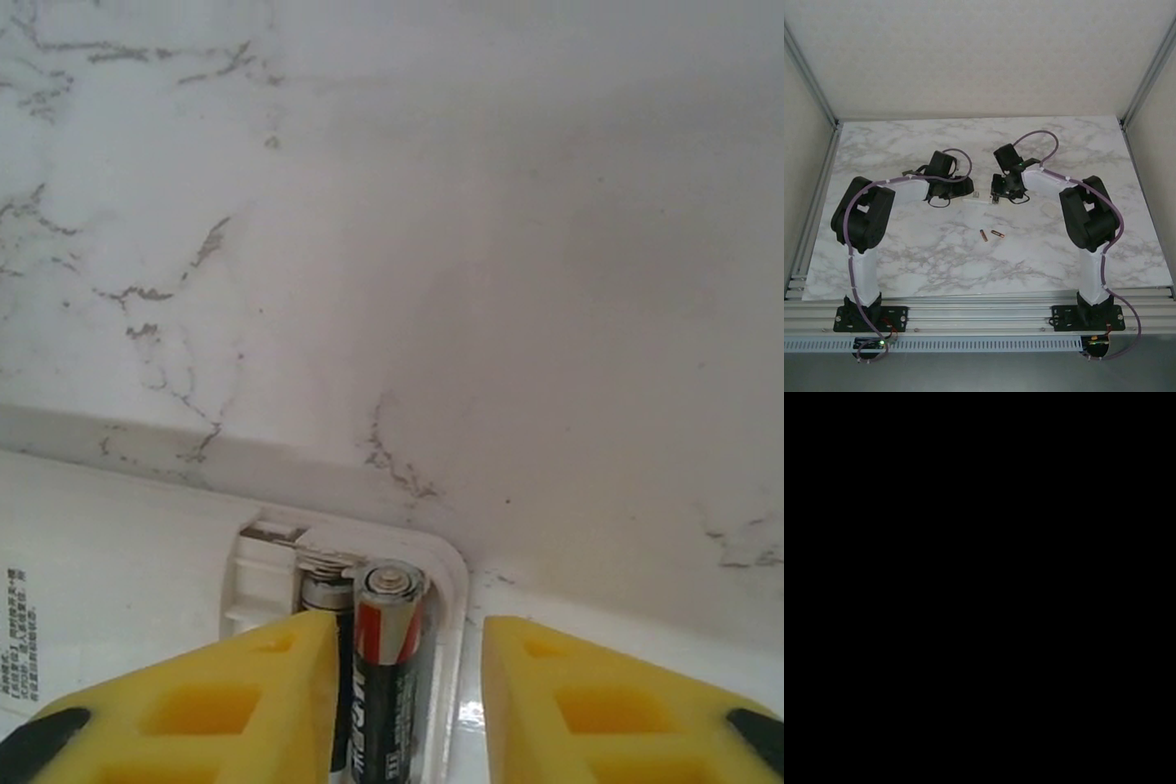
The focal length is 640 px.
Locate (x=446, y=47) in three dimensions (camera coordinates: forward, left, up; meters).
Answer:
(0.097, -0.008, 0.052)

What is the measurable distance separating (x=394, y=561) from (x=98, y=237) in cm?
8.0

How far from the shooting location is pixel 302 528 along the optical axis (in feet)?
0.353

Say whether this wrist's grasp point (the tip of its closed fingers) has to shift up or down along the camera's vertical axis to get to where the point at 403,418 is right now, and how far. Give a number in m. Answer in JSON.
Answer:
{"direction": "up", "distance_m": 0.032}

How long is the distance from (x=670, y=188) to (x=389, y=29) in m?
0.049

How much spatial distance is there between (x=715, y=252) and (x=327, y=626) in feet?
0.246

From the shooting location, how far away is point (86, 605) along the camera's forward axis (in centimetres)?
11.0

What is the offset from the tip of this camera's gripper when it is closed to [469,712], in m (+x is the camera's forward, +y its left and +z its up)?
(0.018, -0.011, -0.019)

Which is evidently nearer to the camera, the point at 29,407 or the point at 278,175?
the point at 278,175

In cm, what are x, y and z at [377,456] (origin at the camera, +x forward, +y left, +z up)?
(10.9, 0.2, -1.1)

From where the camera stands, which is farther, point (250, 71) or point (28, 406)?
point (28, 406)

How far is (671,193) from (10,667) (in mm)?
137

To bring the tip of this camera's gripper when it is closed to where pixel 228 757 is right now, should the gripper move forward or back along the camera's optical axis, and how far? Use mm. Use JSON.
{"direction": "back", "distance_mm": 36}

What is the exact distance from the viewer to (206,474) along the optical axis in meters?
0.120

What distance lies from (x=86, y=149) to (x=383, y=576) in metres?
0.093

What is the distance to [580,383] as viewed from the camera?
0.322ft

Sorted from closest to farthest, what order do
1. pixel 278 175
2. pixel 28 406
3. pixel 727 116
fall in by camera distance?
pixel 727 116 → pixel 278 175 → pixel 28 406

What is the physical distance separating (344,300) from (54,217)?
60mm

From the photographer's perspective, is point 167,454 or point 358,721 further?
point 167,454

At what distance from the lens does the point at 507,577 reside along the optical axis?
105 mm

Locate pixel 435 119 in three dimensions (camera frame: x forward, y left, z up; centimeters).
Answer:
(9.9, -0.7, 4.2)

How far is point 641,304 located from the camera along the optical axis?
0.094 metres

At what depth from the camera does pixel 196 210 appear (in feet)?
0.371

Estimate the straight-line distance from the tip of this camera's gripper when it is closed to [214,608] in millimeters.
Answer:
33

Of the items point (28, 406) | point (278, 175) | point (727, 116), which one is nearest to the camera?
point (727, 116)

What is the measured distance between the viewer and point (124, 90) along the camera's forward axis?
0.114 metres

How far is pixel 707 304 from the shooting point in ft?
0.300
